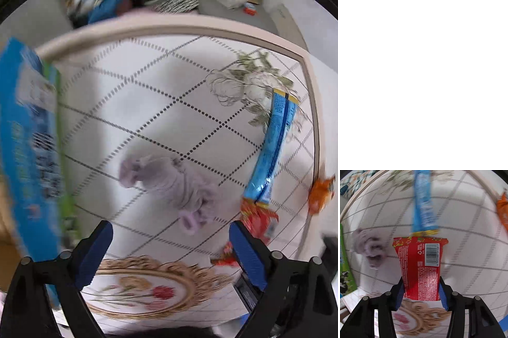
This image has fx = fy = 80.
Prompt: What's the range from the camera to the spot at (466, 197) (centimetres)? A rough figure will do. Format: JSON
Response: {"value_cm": 11}

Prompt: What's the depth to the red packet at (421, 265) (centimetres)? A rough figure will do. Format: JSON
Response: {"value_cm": 10}

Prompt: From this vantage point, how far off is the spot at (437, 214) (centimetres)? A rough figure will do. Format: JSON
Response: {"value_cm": 12}

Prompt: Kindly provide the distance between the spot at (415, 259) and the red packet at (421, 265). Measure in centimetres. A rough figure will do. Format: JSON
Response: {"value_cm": 1}

